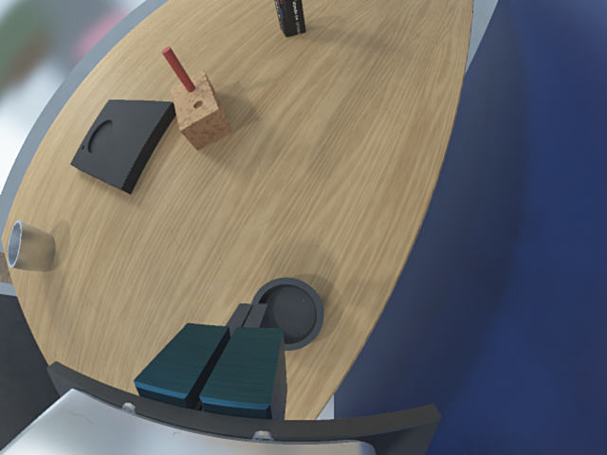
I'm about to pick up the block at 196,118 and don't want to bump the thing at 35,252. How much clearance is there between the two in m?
0.260
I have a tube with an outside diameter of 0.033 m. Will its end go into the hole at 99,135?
yes
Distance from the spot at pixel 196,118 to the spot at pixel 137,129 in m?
0.103
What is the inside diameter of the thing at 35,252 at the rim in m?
0.059
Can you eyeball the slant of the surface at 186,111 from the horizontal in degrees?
0
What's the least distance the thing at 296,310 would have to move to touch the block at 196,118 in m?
0.150
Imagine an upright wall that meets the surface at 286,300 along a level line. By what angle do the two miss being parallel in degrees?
90
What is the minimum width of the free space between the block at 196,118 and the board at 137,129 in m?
0.009
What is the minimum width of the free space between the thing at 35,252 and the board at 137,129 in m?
0.103
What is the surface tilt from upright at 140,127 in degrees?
90
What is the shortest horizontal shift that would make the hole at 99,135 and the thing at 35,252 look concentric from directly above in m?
0.190
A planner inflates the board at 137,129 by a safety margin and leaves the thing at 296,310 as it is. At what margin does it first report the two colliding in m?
0.183
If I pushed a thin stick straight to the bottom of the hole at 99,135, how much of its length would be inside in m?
0.006
